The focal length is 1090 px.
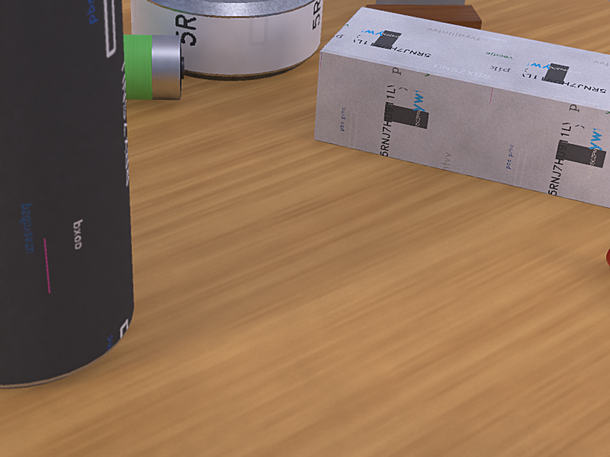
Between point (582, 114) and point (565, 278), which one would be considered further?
point (582, 114)

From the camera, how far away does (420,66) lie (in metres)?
0.393

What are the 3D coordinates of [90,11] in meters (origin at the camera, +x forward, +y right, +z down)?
(0.249, -0.049, -0.050)

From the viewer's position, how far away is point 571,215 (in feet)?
1.269

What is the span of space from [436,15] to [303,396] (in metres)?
0.242

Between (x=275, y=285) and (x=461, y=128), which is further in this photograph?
(x=461, y=128)

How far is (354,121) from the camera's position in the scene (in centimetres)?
41.1

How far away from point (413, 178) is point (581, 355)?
4.21 inches

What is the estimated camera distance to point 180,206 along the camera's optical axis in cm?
37.8

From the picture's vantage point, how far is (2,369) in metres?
0.286

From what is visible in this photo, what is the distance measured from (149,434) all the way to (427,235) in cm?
13.0

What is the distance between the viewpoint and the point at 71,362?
294 millimetres

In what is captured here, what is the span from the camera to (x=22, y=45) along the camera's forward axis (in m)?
0.240

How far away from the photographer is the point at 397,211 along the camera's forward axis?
38.3cm

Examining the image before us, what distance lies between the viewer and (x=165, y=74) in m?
0.428

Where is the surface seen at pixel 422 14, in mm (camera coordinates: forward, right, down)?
(486, 52, -96)

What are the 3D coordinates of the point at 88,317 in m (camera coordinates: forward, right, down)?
(0.291, -0.058, 0.024)

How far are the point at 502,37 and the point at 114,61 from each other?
0.199 metres

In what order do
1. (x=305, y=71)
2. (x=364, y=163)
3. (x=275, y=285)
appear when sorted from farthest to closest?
(x=305, y=71)
(x=364, y=163)
(x=275, y=285)

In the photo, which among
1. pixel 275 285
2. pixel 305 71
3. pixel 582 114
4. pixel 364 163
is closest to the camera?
pixel 275 285

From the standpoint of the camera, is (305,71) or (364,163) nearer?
(364,163)

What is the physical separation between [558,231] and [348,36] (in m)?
0.109

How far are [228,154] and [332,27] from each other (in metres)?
0.135
